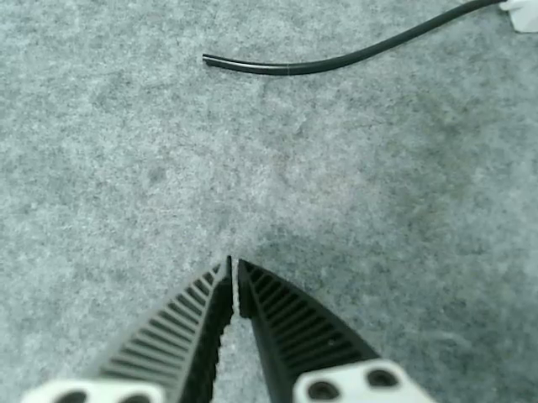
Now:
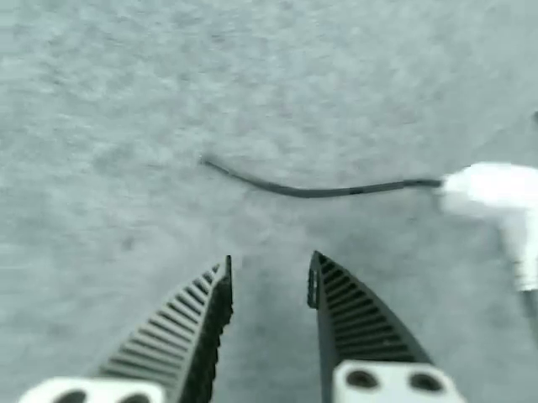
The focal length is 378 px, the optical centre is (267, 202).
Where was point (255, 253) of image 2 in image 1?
[294, 149]
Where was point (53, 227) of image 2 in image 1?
[78, 179]
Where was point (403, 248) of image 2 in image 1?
[471, 93]
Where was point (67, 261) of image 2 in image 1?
[103, 209]
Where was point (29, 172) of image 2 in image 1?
[37, 132]
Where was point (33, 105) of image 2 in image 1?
[17, 62]
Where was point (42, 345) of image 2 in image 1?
[106, 295]
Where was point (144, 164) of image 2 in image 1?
[146, 88]
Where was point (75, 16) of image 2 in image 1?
out of view
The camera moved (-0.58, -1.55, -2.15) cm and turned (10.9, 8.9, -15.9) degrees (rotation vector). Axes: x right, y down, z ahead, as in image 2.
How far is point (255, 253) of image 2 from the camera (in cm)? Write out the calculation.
Match in image 1: (294, 149)
Lens distortion: small
Corrected for the turn = (294, 149) rotated by (-10.9, -8.9, 15.9) degrees = (239, 222)
Parallax in y = 222 - 253 = -31 px
Pixels from centre = 222 - 202 = 20 px
Depth = (focal length * move down - pixels from centre * move ahead) / parallax = (378 * (-1.55) - 20 * (-2.15)) / (-31) = (-585.9 - (-43)) / (-31) = -542.9 / (-31) = 17.5 cm
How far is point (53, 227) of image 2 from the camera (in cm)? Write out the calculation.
Match in image 1: (78, 179)
Lens distortion: small
Corrected for the turn = (78, 179) rotated by (-10.9, -8.9, 15.9) degrees = (5, 187)
Parallax in x = 5 - 53 = -48 px
Pixels from centre = 5 - 267 = -262 px
Depth = (focal length * move right - pixels from centre * move ahead) / parallax = (378 * (-0.58) - (-262) * (-2.15)) / (-48) = (-219.24 - 563.3) / (-48) = -782.54 / (-48) = 16.3 cm
